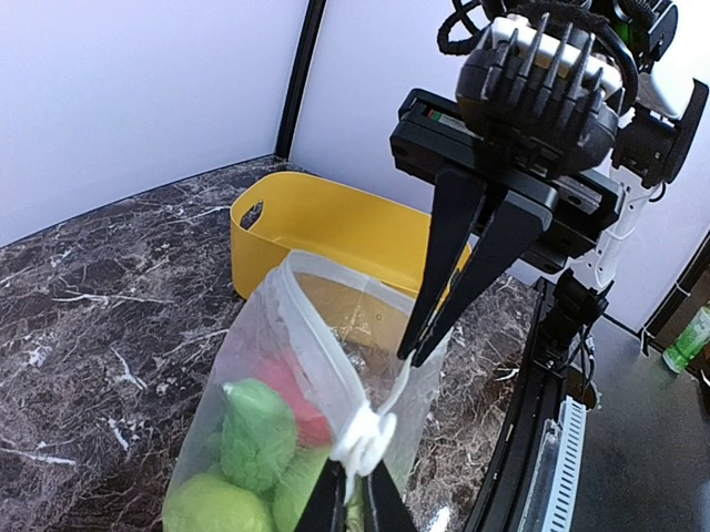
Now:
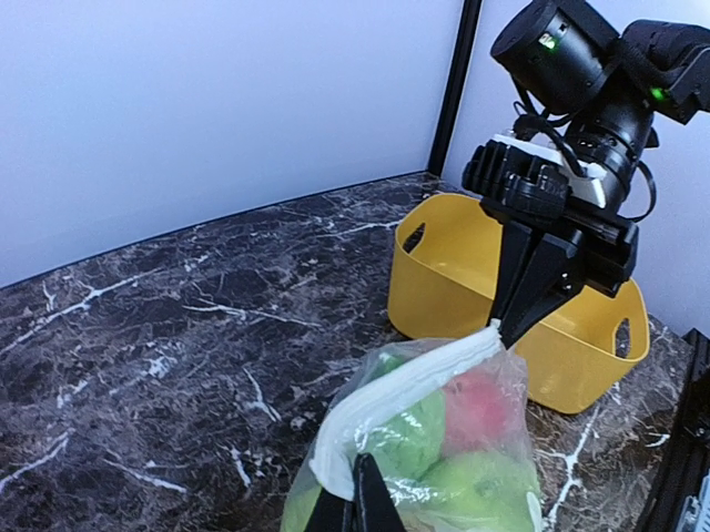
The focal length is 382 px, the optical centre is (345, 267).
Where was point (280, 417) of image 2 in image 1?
[146, 385]
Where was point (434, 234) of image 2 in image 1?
[272, 210]
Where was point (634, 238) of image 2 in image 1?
moved
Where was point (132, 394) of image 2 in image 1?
[17, 384]
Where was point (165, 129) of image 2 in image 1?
[26, 132]
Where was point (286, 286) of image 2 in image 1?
[142, 270]
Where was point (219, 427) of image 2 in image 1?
[95, 401]
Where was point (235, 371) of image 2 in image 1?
[104, 351]
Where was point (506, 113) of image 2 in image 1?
[348, 95]
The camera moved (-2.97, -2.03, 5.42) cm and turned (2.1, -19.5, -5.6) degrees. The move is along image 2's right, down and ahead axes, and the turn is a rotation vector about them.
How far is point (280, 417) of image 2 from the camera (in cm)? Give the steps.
Same point in image 1: (146, 385)
Lens distortion: too large to triangulate
Estimated depth: about 33.9 cm
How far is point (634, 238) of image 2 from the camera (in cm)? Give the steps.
Same point in image 1: it moved, so can't triangulate
Estimated depth: about 16.6 cm
